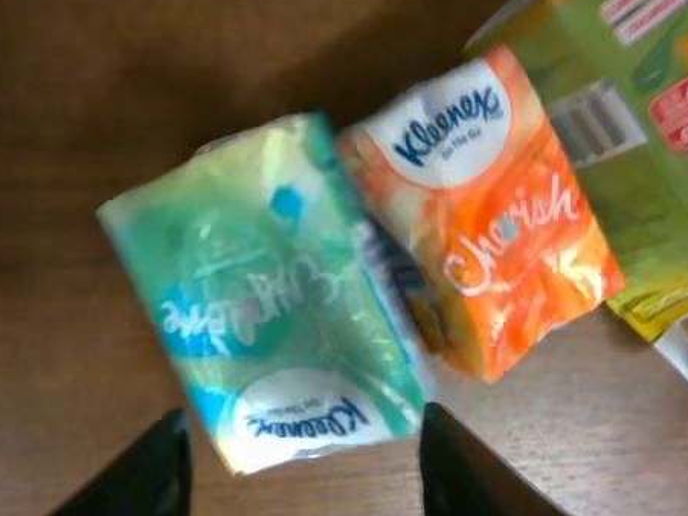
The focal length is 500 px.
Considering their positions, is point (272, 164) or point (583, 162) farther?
point (583, 162)

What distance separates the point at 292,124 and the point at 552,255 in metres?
0.076

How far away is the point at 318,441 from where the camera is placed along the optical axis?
0.388 feet

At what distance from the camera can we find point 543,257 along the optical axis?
0.437 feet

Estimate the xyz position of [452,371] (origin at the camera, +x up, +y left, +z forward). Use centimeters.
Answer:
(-3.6, -3.4, 16.0)

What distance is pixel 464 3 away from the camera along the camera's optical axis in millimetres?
157

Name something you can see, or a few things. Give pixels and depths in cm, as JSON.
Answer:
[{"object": "teal tissue pack", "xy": [264, 307], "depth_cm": 11.4}, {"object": "orange tissue pack", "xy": [491, 226], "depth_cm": 12.8}]

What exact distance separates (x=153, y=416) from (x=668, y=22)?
16.3 cm

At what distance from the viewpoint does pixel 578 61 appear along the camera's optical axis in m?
0.123

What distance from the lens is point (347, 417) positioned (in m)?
0.118

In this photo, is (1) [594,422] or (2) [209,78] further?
(1) [594,422]

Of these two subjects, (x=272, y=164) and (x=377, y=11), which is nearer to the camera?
(x=272, y=164)

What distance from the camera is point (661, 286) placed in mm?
153

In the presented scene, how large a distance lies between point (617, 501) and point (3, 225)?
8.40 inches

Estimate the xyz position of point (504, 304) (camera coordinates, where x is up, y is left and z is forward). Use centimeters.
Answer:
(-1.2, -4.0, 12.9)

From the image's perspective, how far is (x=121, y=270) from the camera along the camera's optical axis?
0.437ft

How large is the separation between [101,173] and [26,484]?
0.288ft

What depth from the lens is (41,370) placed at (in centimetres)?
12.9
